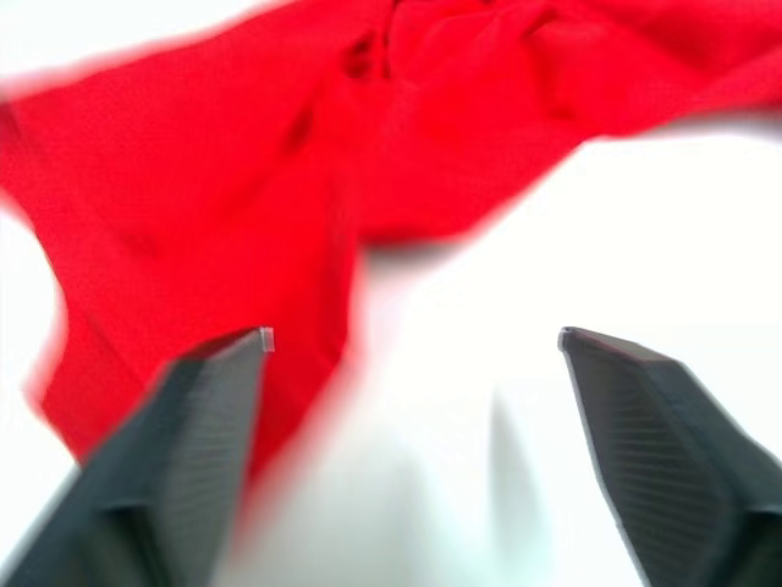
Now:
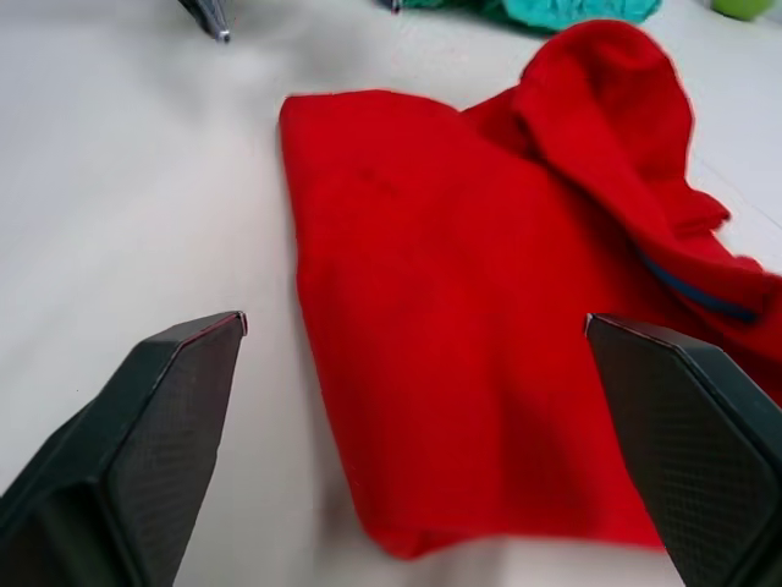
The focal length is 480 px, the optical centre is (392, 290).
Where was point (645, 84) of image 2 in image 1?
out of view
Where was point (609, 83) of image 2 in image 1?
out of view
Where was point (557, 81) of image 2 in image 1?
out of view
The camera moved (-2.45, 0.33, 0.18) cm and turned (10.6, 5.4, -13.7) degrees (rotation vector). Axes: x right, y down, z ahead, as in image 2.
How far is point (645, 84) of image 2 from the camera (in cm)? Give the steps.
In image 1: out of view, so can't triangulate
Estimated depth ≈ 23.5 cm
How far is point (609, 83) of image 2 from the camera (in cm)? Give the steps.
In image 1: out of view, so can't triangulate
Estimated depth ≈ 23.5 cm
